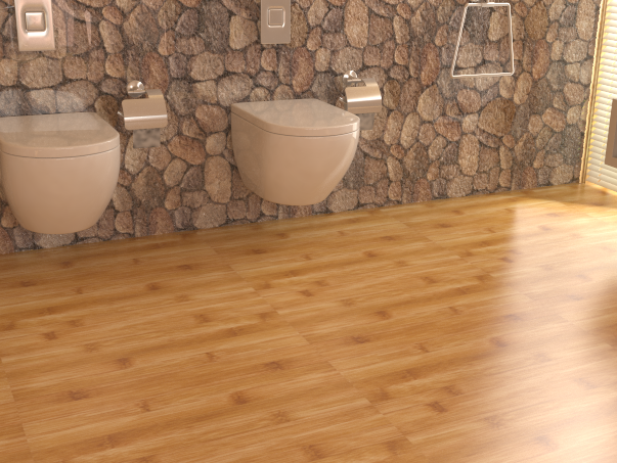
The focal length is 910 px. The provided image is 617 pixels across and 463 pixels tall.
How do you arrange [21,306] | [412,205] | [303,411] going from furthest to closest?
[412,205], [21,306], [303,411]

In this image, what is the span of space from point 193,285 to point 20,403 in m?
0.87

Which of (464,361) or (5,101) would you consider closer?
(464,361)

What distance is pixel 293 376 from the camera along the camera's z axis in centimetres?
251

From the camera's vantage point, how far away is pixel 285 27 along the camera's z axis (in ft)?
11.6

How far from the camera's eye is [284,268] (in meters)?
3.29

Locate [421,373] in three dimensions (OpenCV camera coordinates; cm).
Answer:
(32, 40, 253)

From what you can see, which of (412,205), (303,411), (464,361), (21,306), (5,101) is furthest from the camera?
(412,205)

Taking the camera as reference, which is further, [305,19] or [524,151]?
[524,151]

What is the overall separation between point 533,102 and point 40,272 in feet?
7.56

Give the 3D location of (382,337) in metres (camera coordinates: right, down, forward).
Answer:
(0.22, 0.32, 2.75)

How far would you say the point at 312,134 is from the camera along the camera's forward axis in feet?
10.4

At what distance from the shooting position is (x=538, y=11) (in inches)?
158

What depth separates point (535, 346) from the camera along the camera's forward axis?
270cm

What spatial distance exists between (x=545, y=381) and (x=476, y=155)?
179 centimetres

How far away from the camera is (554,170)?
14.2 feet

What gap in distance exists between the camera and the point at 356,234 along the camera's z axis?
3657 mm

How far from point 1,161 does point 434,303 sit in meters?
1.46

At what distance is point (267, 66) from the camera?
140 inches

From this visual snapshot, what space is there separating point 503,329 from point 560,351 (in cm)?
20

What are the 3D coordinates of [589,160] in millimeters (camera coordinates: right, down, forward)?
(1382, -347, 4387)

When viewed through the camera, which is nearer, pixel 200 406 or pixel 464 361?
pixel 200 406

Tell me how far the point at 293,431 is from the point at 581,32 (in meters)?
2.71
